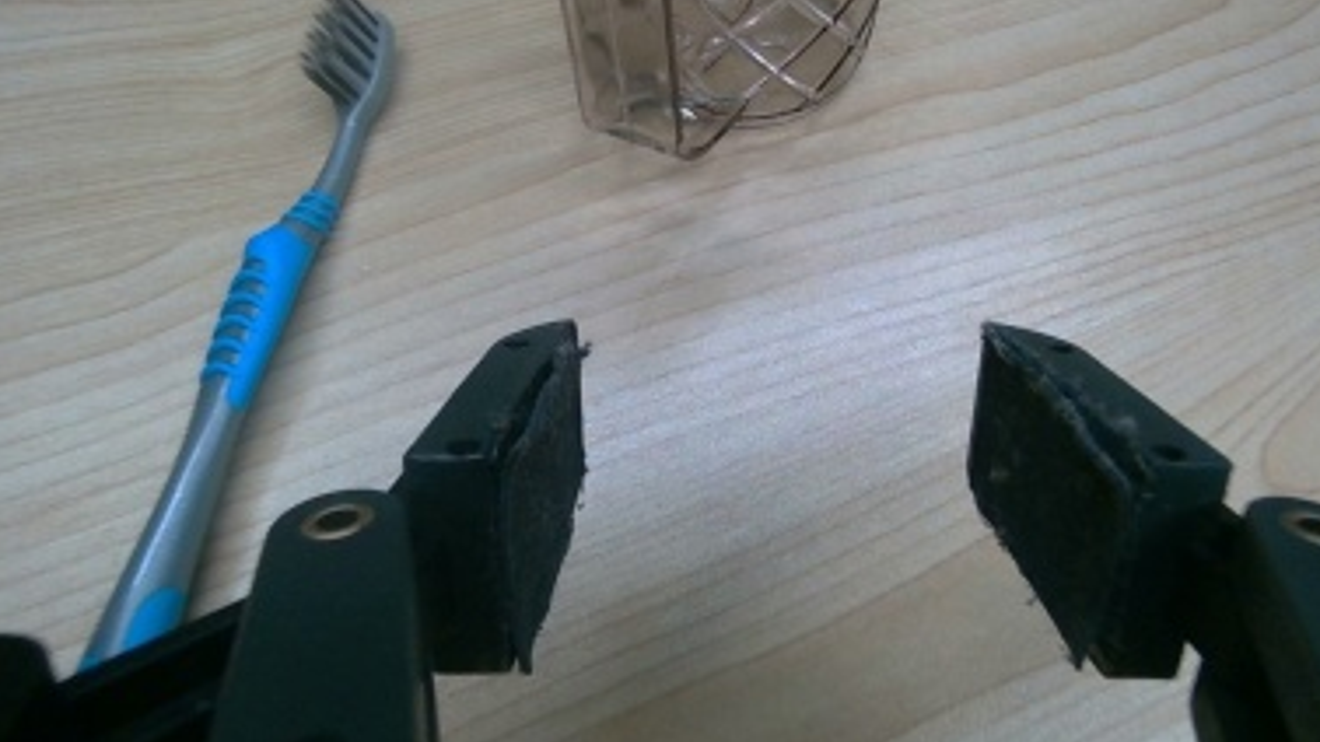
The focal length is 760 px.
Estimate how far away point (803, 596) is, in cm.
13.0
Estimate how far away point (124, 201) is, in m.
0.163
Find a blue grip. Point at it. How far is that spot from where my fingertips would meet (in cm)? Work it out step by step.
Where the fingertips would meet: at (772, 387), depth ≈ 11.4 cm
Blue grip: at (281, 250), depth ≈ 14.6 cm
Ahead = object depth − fingertip depth = 14.6 − 11.4 = 3.2 cm
Right of the fingertips ≈ -9.2 cm
Down from the fingertips ≈ -2.4 cm
Straight-line distance = √(ahead² + right² + down²) = √(3.2² + (-9.2)² + (-2.4)²) = 10.0 cm
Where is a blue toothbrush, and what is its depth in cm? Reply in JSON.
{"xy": [348, 61], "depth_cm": 17.2}
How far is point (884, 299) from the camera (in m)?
0.162
